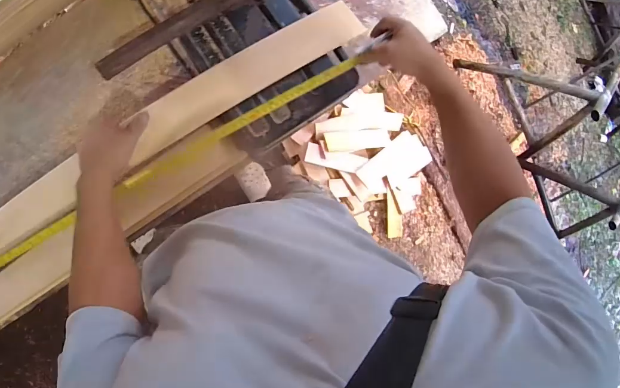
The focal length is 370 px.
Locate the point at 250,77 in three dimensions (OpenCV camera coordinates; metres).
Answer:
(-0.094, -0.191, 0.579)

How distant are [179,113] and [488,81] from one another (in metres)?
1.80

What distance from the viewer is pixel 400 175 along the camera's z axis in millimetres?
1488

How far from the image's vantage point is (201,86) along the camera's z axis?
557 mm

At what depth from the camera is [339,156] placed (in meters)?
1.38

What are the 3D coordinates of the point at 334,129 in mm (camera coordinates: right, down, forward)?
(92, -233, 1341)

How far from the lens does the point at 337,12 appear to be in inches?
24.20

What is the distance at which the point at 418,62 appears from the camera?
0.48m

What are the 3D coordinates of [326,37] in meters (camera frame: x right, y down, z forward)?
(0.039, -0.275, 0.614)

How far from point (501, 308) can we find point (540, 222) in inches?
6.30

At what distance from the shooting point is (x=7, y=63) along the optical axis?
519 mm

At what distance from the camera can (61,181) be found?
49.0 cm

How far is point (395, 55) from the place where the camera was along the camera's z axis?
1.639 ft

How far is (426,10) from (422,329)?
0.74 m

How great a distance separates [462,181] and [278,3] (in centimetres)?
44.1

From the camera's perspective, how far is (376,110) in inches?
55.35
